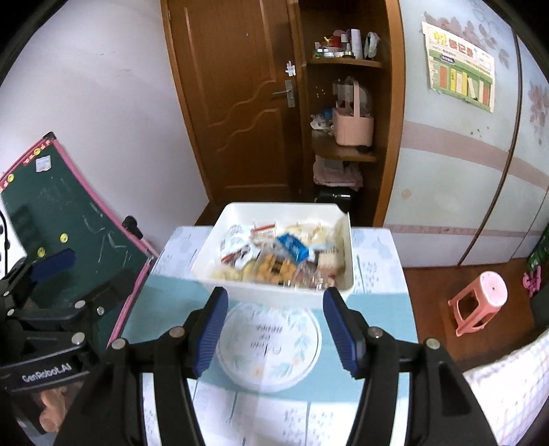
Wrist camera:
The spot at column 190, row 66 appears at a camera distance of 1016 mm.
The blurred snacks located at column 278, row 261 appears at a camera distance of 419 mm.
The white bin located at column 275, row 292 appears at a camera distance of 358 mm.
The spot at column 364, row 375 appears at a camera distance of 64 mm.
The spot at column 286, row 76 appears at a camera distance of 1044 mm.
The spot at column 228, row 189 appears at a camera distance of 1743 mm.
